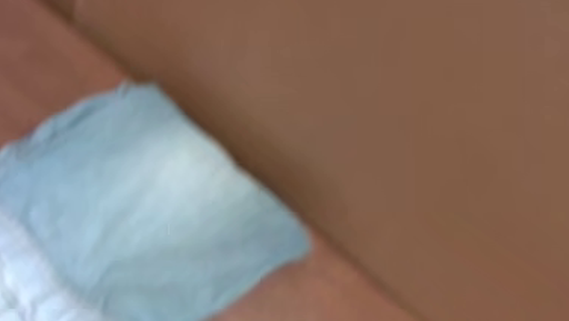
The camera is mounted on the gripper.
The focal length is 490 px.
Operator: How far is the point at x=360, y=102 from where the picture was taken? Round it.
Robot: 47 centimeters.
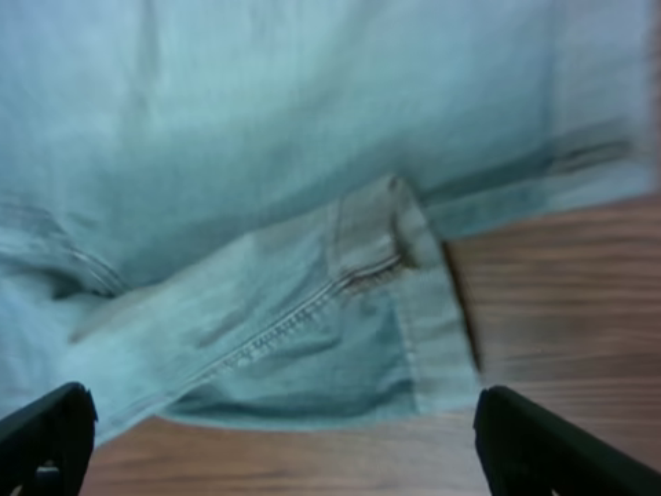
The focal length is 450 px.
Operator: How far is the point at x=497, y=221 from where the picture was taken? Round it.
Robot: 24 centimeters.
